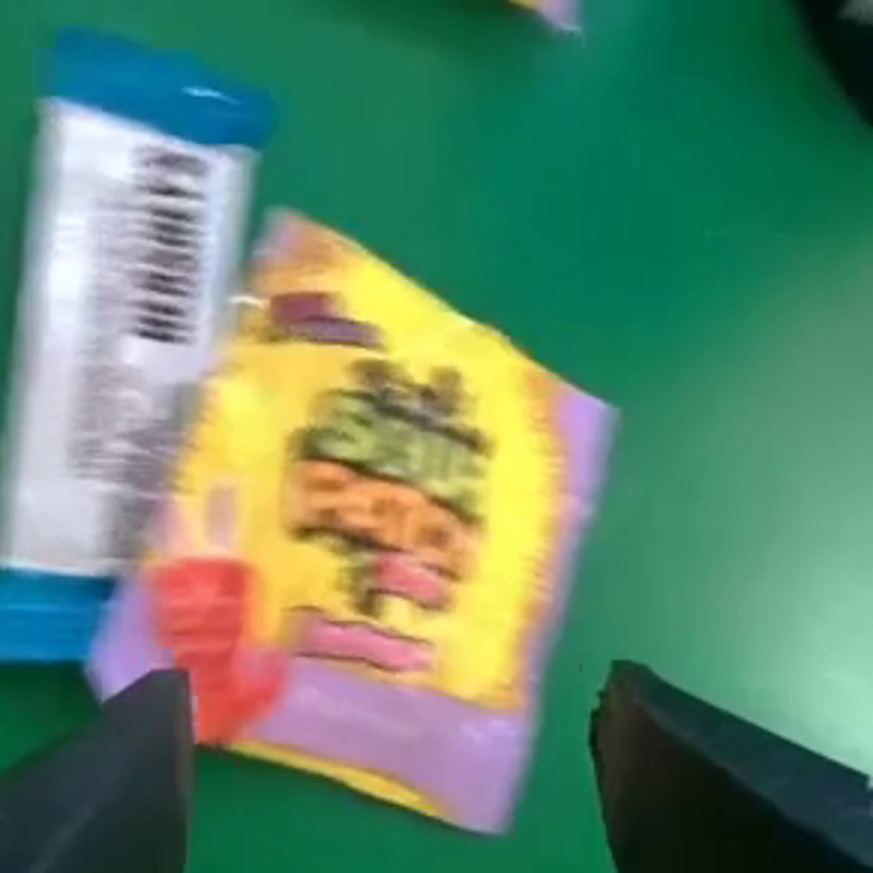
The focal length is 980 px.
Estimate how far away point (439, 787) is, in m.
0.157
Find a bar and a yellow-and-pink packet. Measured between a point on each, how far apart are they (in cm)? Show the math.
Bar: pixel (118, 340), depth ≈ 14.0 cm
Yellow-and-pink packet: pixel (373, 562), depth ≈ 15.0 cm
Gap across the image ≈ 4.9 cm
Depth gap = 15.0 − 14.0 = 1.0 cm
Total distance = √(gap across the image² + depth gap²) = √(4.9² + 1.0²) = 5.0 cm
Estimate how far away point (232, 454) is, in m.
0.144
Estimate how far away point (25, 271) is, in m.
0.144
